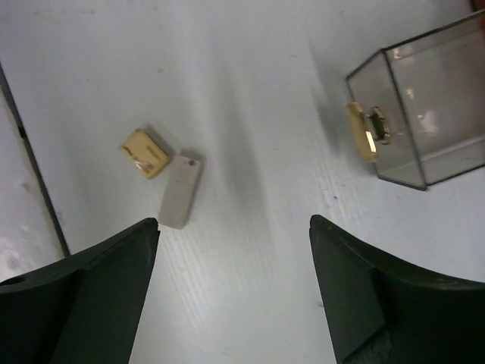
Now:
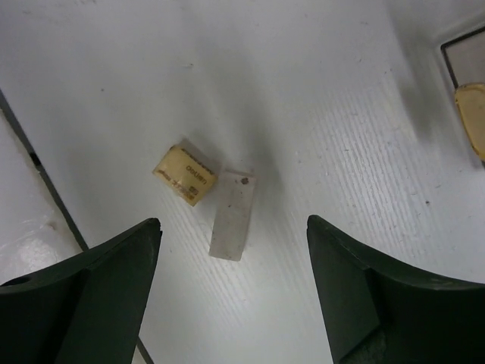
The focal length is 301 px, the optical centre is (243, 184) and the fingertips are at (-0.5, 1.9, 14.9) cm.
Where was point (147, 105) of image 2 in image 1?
[122, 95]
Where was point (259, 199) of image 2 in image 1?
[202, 179]
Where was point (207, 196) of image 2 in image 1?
[160, 172]
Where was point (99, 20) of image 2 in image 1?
[94, 27]
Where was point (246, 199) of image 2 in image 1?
[192, 178]
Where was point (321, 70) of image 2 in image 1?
[260, 86]
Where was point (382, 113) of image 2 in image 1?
[303, 123]
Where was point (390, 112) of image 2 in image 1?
[309, 123]
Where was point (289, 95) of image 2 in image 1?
[235, 102]
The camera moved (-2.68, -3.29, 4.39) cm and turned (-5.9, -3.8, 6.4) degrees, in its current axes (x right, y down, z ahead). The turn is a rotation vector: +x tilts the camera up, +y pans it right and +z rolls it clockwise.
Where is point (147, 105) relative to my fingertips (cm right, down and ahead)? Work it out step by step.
Match in image 1: (122, 95)
Lens distortion: small
With the camera's turn undone = (122, 95) rotated by (5.9, 3.8, -6.4) degrees = (130, 76)
Disparity in y = 76 − 105 = -29 px
Pixels from centre = 76 − 184 = -108 px
Depth = (focal length × move down − pixels from centre × move ahead) ÷ disparity = (301 × (-3.29) − (-108) × 4.39) ÷ (-29) = (-990.29 − (-474.12)) ÷ (-29) = -516.17 ÷ (-29) = 17.8 cm
Right of the camera = (x − centre x) × depth ÷ focal length = (147 − 243) × 17.8 ÷ 301 = -5.7 cm
Down from the camera = (y − centre y) × depth ÷ focal length = (105 − 184) × 17.8 ÷ 301 = -4.7 cm
Offset = (right, down, depth) − fingertips = (-5.7, -4.7, 17.8) − (-0.5, 1.9, 14.9) = (-5.2, -6.6, 2.9) cm
Between the fingers? no
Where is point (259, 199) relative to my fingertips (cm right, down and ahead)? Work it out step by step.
Match in image 1: (202, 179)
Lens distortion: small
With the camera's turn undone = (202, 179) rotated by (5.9, 3.8, -6.4) degrees = (220, 152)
Disparity in y = 152 − 199 = -47 px
Pixels from centre = 152 − 184 = -32 px
Depth = (focal length × move down − pixels from centre × move ahead) ÷ disparity = (301 × (-3.29) − (-32) × 4.39) ÷ (-47) = (-990.29 − (-140.48)) ÷ (-47) = -849.81 ÷ (-47) = 18.1 cm
Right of the camera = (x − centre x) × depth ÷ focal length = (259 − 243) × 18.1 ÷ 301 = 1.0 cm
Down from the camera = (y − centre y) × depth ÷ focal length = (199 − 184) × 18.1 ÷ 301 = 0.9 cm
Offset = (right, down, depth) − fingertips = (1.0, 0.9, 18.1) − (-0.5, 1.9, 14.9) = (1.5, -1.0, 3.2) cm
Between the fingers? no
